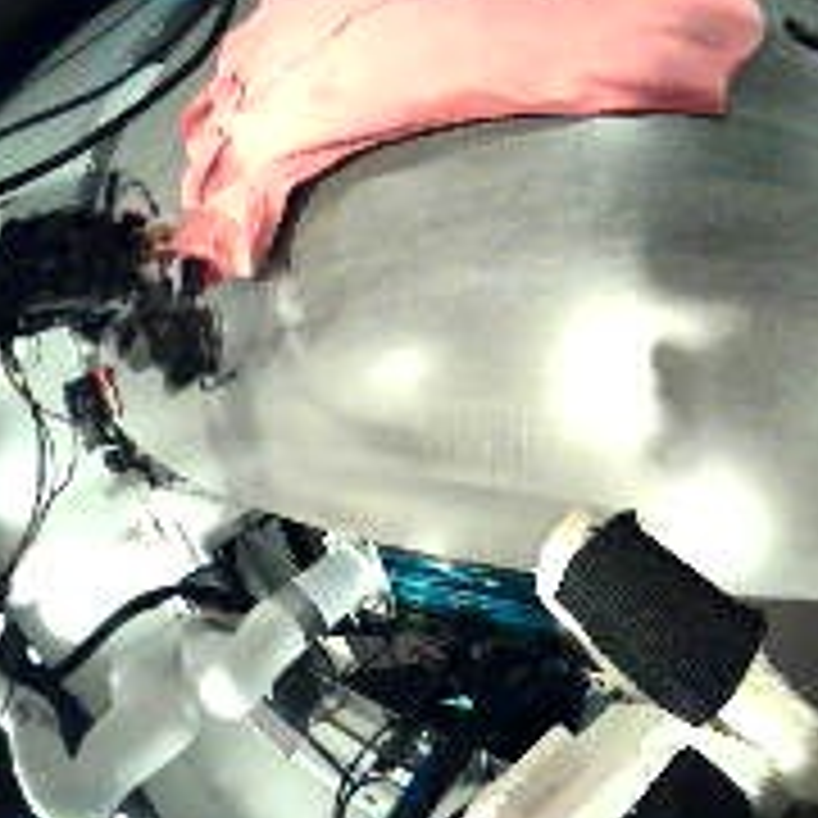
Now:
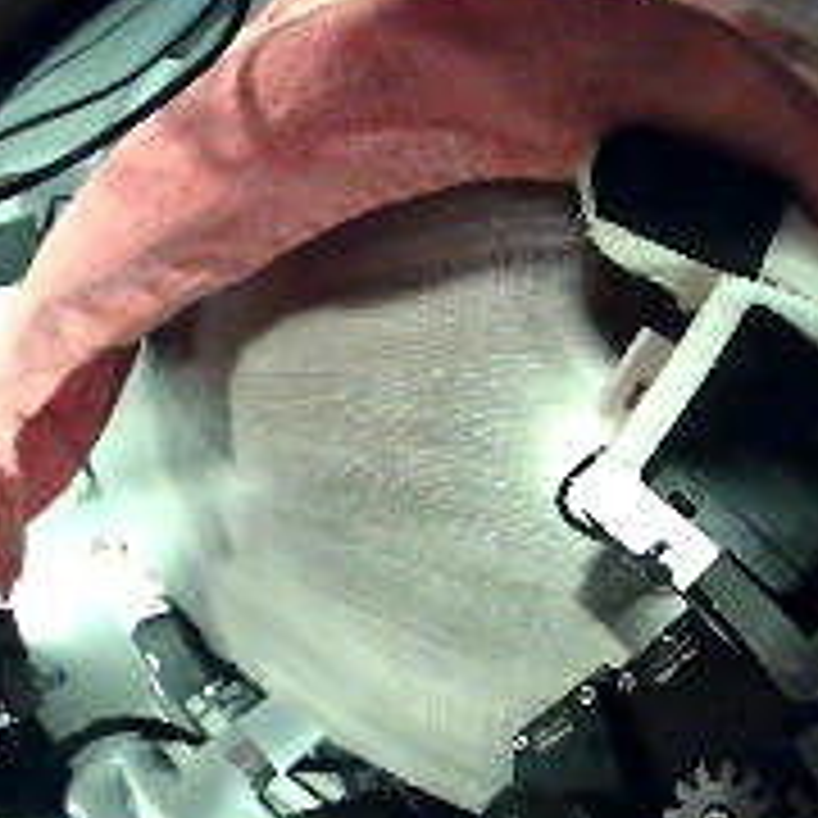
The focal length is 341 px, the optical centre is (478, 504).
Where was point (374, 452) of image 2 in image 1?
[407, 241]
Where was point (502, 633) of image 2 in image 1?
[493, 325]
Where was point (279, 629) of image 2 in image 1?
[332, 431]
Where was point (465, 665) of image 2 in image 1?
[474, 366]
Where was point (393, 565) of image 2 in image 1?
[421, 309]
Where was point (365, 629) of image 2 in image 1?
[403, 376]
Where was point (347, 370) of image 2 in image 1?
[387, 204]
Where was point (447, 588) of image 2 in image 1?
[457, 307]
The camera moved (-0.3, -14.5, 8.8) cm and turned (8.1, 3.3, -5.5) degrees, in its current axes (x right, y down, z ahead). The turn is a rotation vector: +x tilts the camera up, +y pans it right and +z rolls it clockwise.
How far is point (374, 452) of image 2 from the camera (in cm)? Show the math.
Same point in image 1: (407, 241)
Lens distortion: too large to triangulate
Depth by eye ~ 14.5 cm
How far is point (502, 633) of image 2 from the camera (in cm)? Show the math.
Same point in image 1: (493, 325)
Lens distortion: too large to triangulate
Depth by eye ~ 14.2 cm
